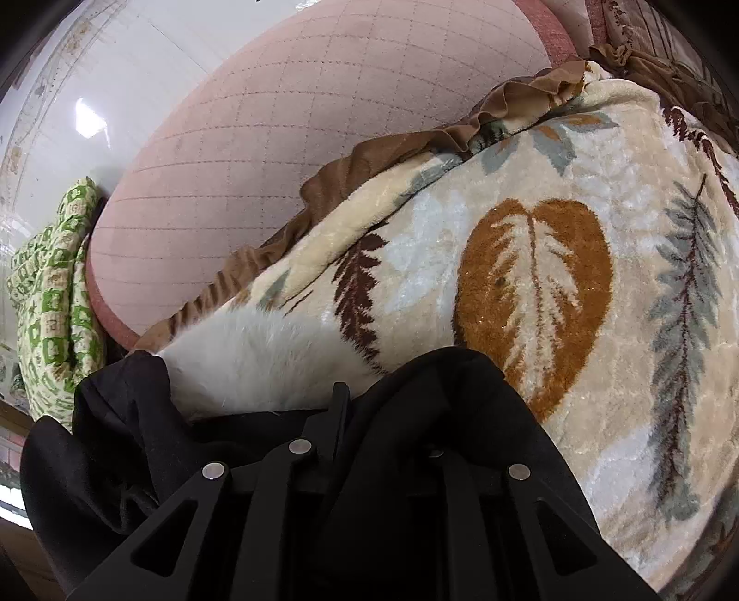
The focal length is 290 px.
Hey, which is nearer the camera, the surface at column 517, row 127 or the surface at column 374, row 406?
The surface at column 374, row 406
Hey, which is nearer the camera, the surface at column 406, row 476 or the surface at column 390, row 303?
The surface at column 406, row 476
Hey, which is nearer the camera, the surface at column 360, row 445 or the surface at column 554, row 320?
The surface at column 360, row 445
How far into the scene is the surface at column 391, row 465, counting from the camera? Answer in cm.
7.9 centimeters
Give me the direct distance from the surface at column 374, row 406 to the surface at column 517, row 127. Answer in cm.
25.9 centimeters
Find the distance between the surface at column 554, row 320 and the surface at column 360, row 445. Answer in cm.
12.2 centimeters
